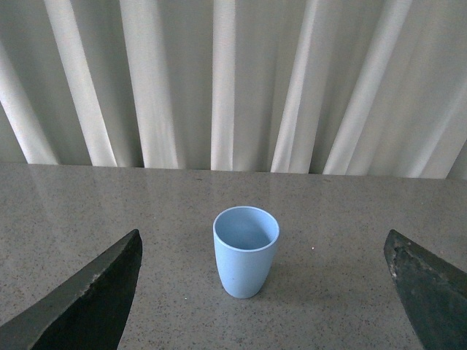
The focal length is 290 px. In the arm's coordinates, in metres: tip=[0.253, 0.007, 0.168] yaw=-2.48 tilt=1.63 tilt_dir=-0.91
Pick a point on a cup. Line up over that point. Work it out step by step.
Cup: pixel (245, 230)
Going straight down, the gripper lands: below the picture
Error right in the picture: about 0.014 m
Error up in the picture: about 0.241 m
Picture right, in the arm's axes = (cos(yaw), sin(yaw)) = (cos(-2.48), sin(-2.48)) = (-0.789, -0.614)
Picture up, in the arm's axes = (-sin(yaw), cos(yaw)) = (0.614, -0.789)
Move = error right * picture right + error up * picture up = 0.014 * (-0.789, -0.614) + 0.241 * (0.614, -0.789) = (0.137, -0.199) m
Target = tip + move = (0.253, 0.007) + (0.137, -0.199) = (0.390, -0.192) m
Distance to move = sqrt(0.137^2 + (-0.199)^2) = 0.242 m
Lined up before the move (within 0.02 m)? 0.242 >= 0.02, so no
